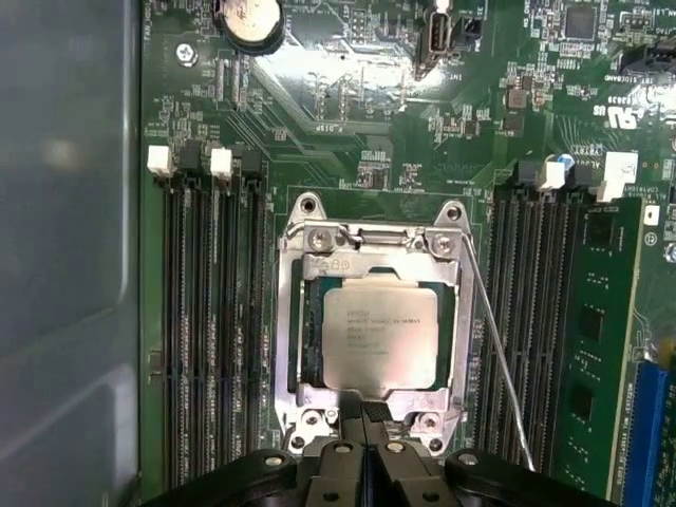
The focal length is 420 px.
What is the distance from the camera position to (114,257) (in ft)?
0.480

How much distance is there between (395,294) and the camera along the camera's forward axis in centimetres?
15.7

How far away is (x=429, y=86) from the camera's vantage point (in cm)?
15.9

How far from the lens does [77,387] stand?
12.7 centimetres

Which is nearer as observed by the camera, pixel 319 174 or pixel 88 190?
pixel 88 190

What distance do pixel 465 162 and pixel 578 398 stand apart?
0.329 feet

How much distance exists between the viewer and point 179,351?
0.531 feet

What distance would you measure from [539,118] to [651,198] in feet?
0.187

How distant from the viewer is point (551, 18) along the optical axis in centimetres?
15.8

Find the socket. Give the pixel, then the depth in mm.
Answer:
[288,317], 162 mm

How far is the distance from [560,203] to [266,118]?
0.379 feet

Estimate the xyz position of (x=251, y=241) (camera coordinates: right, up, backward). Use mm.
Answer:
(-32, 7, -159)

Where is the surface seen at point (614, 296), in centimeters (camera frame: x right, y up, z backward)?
(9.5, -1.3, -14.2)

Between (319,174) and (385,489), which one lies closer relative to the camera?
(385,489)

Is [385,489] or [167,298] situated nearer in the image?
[385,489]

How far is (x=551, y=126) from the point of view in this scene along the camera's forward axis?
0.162 m

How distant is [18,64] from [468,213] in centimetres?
14.5

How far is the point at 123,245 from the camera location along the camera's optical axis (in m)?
0.151
